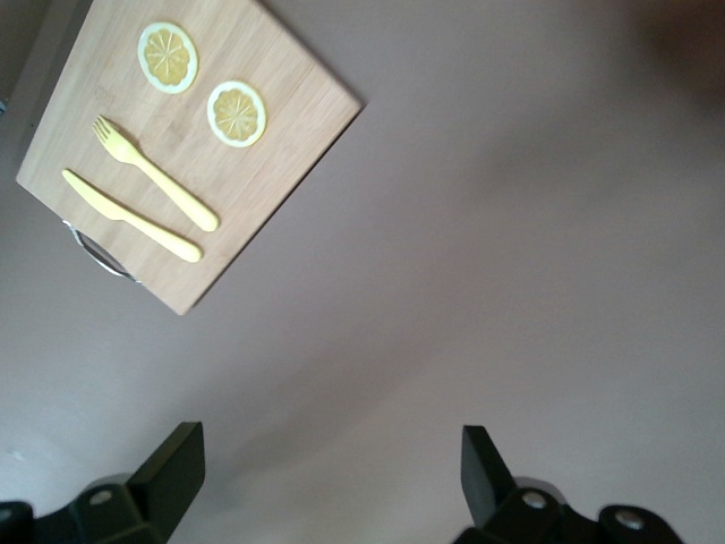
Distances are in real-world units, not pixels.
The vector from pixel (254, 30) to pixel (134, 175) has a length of 0.20 m.
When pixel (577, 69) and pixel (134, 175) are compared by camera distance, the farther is pixel (134, 175).
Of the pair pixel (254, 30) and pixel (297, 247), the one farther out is pixel (297, 247).
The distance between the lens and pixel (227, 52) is 0.39 m.
